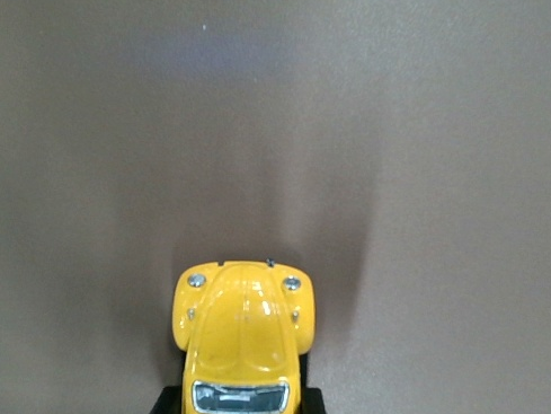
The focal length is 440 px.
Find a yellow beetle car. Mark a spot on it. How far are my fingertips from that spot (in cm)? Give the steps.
Where the fingertips would meet: pixel (244, 412), depth ≈ 16.4 cm
Yellow beetle car: pixel (243, 314), depth ≈ 13.9 cm
Ahead = object depth - fingertip depth = 13.9 - 16.4 = -2.5 cm
Right of the fingertips ≈ 0.2 cm
Down from the fingertips ≈ -4.0 cm
Straight-line distance = √(ahead² + right² + down²) = √((-2.5)² + 0.2² + (-4.0)²) = 4.7 cm
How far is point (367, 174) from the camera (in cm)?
15.1
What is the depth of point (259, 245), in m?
0.155
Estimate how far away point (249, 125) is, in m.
0.147
